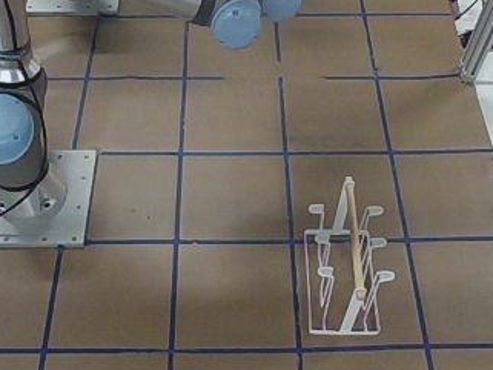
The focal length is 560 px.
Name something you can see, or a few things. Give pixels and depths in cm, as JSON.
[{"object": "white wire cup rack", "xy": [343, 280], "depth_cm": 113.2}]
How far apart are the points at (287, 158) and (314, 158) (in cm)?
6.0
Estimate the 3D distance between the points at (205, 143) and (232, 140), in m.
0.07
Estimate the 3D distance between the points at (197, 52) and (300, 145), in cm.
39.8
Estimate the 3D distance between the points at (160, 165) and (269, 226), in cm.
29.7
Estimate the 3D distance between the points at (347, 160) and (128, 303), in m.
0.59
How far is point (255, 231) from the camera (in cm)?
119.3
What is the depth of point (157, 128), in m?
1.34
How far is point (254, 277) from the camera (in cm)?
114.3
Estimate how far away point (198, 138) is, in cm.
132.0
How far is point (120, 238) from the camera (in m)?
1.19
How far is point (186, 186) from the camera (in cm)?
125.4
